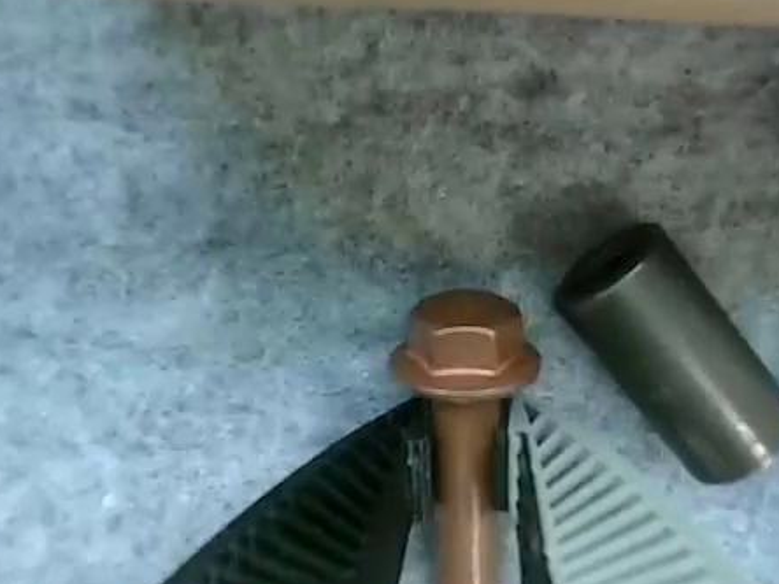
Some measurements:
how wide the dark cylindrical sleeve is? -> Approximately 1.6 centimetres
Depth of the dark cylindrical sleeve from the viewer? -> Approximately 10.0 centimetres
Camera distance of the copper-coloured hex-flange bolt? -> Approximately 10.0 centimetres
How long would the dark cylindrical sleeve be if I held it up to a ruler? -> Approximately 3.7 centimetres
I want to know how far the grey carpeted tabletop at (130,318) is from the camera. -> Approximately 10.9 centimetres
